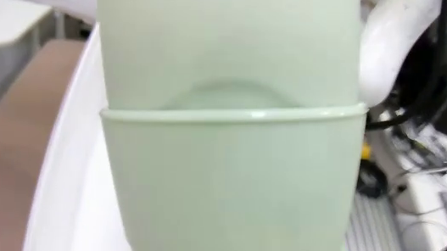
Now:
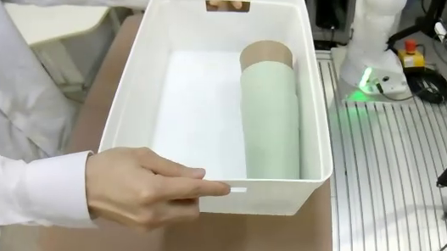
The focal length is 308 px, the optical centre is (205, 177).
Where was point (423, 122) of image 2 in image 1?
[360, 218]
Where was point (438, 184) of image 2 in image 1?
out of view
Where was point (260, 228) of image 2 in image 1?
out of view
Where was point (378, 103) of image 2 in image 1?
hidden
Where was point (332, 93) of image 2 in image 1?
hidden
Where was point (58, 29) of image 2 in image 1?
out of view
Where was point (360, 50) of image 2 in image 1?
hidden
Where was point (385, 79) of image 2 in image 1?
hidden
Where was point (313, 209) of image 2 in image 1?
out of view
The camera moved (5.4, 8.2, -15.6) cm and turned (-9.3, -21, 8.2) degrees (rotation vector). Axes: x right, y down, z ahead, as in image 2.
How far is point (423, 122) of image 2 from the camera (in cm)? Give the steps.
In image 1: (360, 218)
Lens distortion: too large to triangulate
Depth by eye ≈ 73.9 cm
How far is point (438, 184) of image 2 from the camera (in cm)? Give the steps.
In image 1: out of view, so can't triangulate
Depth by eye ≈ 54.0 cm
